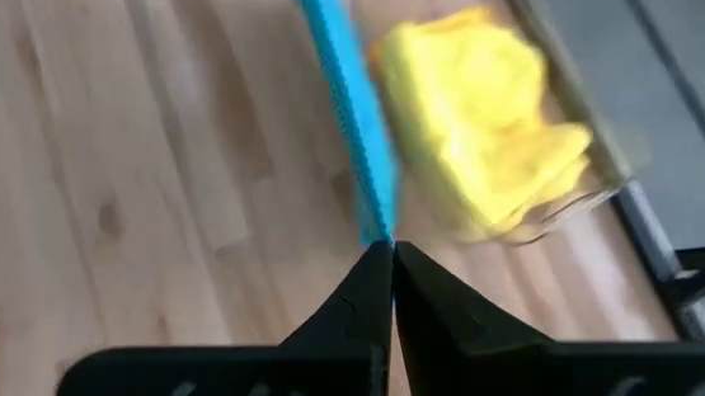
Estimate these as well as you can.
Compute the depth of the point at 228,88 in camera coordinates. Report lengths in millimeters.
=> 402 millimeters
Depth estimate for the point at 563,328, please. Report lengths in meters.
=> 0.405 meters
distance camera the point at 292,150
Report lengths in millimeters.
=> 399 millimeters
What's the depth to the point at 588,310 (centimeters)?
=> 41.3 centimeters
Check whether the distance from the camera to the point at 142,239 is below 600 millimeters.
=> Yes
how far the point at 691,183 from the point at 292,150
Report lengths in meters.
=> 0.444 meters
